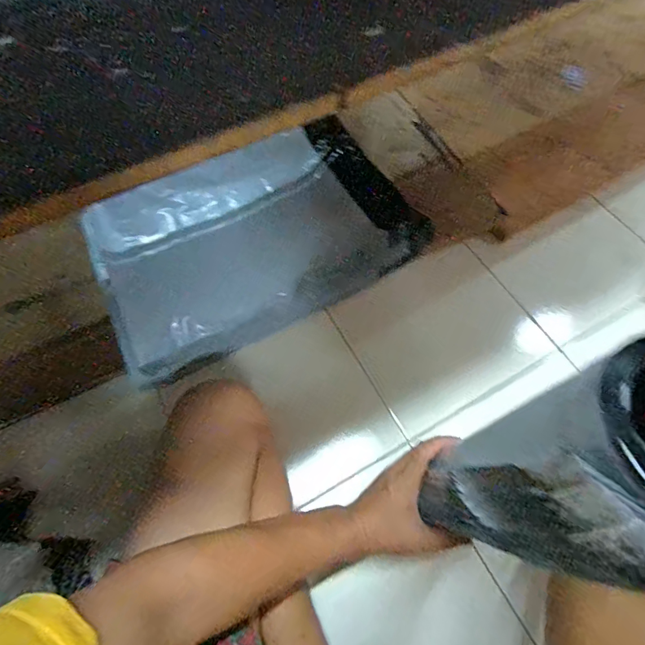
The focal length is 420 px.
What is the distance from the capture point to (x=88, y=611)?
301 millimetres

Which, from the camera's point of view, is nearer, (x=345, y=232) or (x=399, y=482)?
(x=399, y=482)

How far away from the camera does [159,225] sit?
721mm

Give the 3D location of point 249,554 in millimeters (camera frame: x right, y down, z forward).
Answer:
(-67, 207, 403)

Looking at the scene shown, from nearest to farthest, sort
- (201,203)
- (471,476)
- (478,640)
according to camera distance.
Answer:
(471,476), (478,640), (201,203)

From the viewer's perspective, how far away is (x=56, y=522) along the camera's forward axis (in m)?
0.58

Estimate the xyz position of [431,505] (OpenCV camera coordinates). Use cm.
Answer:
(11.3, 18.9, 46.9)

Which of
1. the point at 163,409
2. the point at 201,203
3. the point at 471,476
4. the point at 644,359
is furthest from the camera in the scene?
the point at 201,203

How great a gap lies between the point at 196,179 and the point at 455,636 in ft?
2.49

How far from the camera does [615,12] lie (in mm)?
1029

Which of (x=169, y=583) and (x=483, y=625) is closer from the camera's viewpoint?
(x=169, y=583)

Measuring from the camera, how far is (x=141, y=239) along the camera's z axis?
0.66 m

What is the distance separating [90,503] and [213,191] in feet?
1.74

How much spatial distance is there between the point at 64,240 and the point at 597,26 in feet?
4.42

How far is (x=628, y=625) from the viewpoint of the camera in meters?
0.39

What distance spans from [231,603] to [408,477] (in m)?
0.21

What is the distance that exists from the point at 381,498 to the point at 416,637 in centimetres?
21.4

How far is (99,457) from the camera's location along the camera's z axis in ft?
2.04

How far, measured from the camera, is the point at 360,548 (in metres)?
0.48

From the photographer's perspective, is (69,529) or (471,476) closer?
(471,476)

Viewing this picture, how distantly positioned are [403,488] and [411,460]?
0.03 meters

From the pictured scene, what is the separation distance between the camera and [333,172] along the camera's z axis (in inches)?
29.57

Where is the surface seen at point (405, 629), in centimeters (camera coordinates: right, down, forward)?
(10.1, 37.5, 56.7)
